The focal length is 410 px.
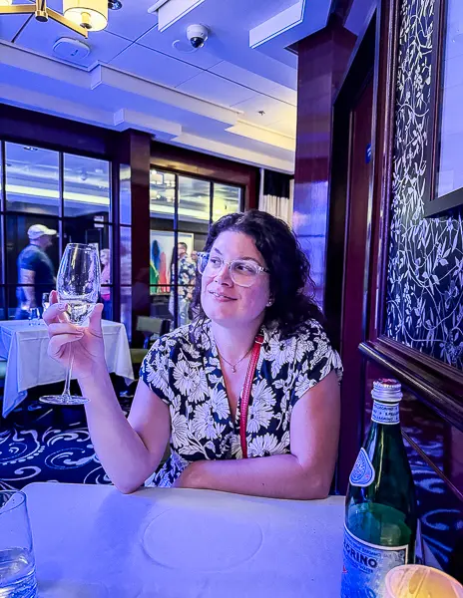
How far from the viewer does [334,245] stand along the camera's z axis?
2250 millimetres

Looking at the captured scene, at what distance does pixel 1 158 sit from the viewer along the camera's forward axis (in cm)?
425

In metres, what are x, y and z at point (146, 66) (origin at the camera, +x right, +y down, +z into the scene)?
(-0.77, -2.09, 3.67)

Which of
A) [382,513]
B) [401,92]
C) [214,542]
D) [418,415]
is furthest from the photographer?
[401,92]

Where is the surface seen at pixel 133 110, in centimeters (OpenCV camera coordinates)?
(-106, -203, 440)

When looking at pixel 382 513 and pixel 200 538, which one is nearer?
pixel 382 513

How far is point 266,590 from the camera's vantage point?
57cm

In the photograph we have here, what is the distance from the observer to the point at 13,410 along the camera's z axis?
3549 mm

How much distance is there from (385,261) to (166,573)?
0.92 meters

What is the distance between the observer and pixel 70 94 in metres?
4.01

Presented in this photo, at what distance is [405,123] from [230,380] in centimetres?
83

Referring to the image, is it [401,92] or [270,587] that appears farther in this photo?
[401,92]

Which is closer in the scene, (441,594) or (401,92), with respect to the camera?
(441,594)

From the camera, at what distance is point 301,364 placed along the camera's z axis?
1.13 meters

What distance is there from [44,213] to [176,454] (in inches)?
163

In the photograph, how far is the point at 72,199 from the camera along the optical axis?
474cm

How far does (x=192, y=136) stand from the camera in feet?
17.3

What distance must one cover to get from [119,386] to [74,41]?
3.17 m

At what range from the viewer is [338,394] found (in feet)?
3.69

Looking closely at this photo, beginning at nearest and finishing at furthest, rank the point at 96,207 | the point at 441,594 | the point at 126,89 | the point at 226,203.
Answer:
the point at 441,594
the point at 126,89
the point at 96,207
the point at 226,203

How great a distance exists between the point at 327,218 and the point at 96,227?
3473 millimetres

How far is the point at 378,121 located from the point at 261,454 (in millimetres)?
1045

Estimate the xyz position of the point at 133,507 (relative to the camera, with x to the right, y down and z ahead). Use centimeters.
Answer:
(-19, 40, 78)
